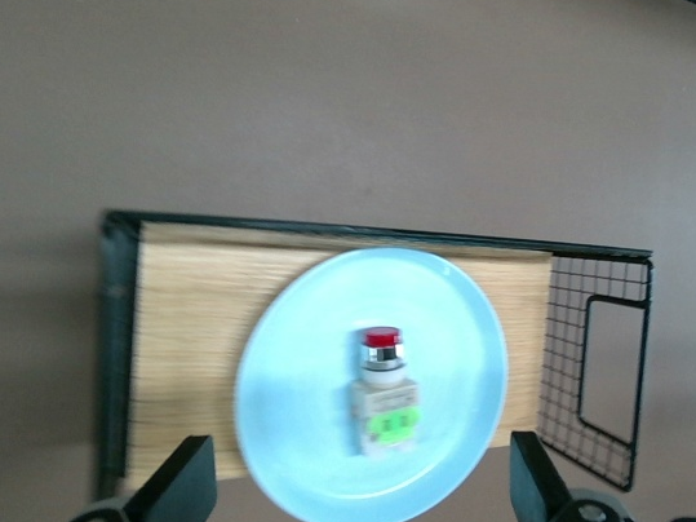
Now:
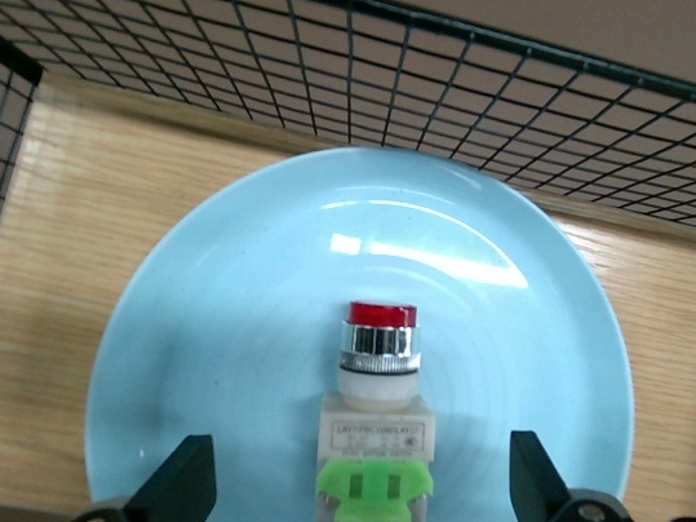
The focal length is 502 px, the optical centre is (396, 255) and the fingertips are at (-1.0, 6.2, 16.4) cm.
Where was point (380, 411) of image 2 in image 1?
[392, 388]
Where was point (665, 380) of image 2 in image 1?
[517, 334]
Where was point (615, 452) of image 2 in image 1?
[498, 375]
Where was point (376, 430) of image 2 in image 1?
[392, 397]
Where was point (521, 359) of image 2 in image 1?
[449, 341]
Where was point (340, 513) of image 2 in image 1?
[380, 439]
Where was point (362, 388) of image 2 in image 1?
[380, 378]
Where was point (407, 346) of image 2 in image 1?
[399, 353]
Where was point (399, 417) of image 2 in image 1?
[402, 388]
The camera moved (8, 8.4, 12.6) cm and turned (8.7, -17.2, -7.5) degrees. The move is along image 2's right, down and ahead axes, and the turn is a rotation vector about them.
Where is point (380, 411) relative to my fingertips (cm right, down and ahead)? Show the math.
Match in image 1: (392, 388)
Lens distortion: small
With the camera's turn undone = (392, 388) rotated by (-8.7, 17.2, 7.5) degrees = (526, 490)
Parallax in x = 526 - 380 = 146 px
Pixels from centre = 526 - 396 = 130 px
Depth = (focal length * move right - pixels from centre * move ahead) / parallax = (502 * 8 - 130 * 12.6) / 146 = (4016 - 1638) / 146 = 2378 / 146 = 16.3 cm
Right of the camera = (x - centre x) * depth / focal length = (380 - 396) * 16.3 / 502 = -0.5 cm
Down from the camera = (y - centre y) * depth / focal length = (411 - 255) * 16.3 / 502 = 5.1 cm
From the fingertips = (right, down, depth) - fingertips = (-0.5, 5.1, 16.3) - (-1.0, 6.2, 16.4) = (0.5, -1.1, -0.1) cm
Between the fingers? maybe
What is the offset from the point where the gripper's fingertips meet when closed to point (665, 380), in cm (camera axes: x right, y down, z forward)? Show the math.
Match in image 1: (517, 334)
Lens distortion: small
With the camera's turn undone = (517, 334) rotated by (-8.7, 17.2, 7.5) degrees = (684, 460)
Parallax in y = 460 - 380 = 80 px
Pixels from centre = 460 - 255 = 205 px
Depth = (focal length * move down - pixels from centre * move ahead) / parallax = (502 * 8.4 - 205 * 12.6) / 80 = (4216.8 - 2583) / 80 = 1633.8 / 80 = 20.4 cm
Right of the camera = (x - centre x) * depth / focal length = (665 - 396) * 20.4 / 502 = 10.9 cm
Down from the camera = (y - centre y) * depth / focal length = (380 - 255) * 20.4 / 502 = 5.1 cm
From the fingertips = (right, down, depth) - fingertips = (10.9, 5.1, 20.4) - (-1.0, 6.2, 16.4) = (11.9, -1.1, 4.0) cm
Between the fingers? no
